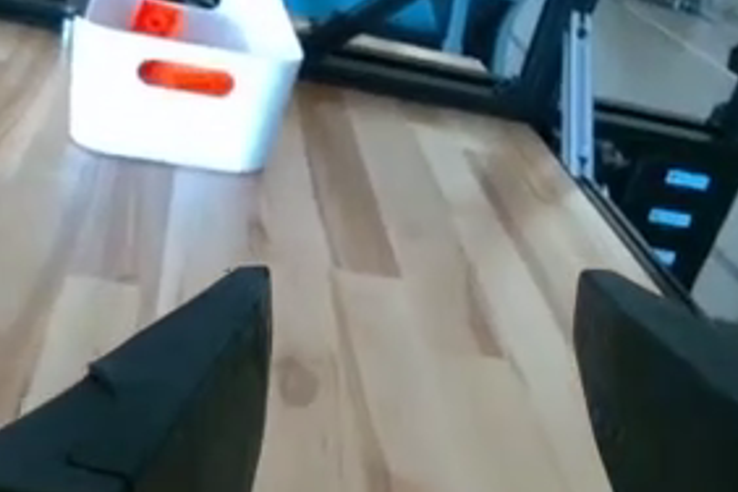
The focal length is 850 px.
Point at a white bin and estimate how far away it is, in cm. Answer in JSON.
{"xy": [166, 126], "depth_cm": 52.5}
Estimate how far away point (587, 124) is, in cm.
73.1
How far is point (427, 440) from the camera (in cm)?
36.9
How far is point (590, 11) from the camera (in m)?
0.760
